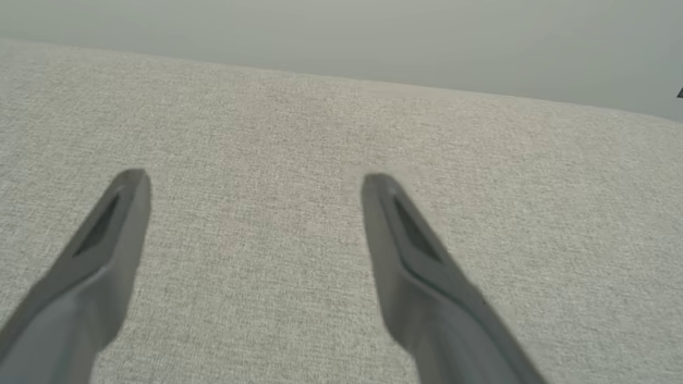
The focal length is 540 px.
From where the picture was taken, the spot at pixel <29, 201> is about 27.3 centimetres away.
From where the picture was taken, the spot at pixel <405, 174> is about 35.5 centimetres away.
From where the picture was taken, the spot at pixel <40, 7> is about 62.5 centimetres away.
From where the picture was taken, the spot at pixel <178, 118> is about 35.9 centimetres away.
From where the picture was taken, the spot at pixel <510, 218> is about 34.1 centimetres away.
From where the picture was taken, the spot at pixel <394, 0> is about 62.4 centimetres away.
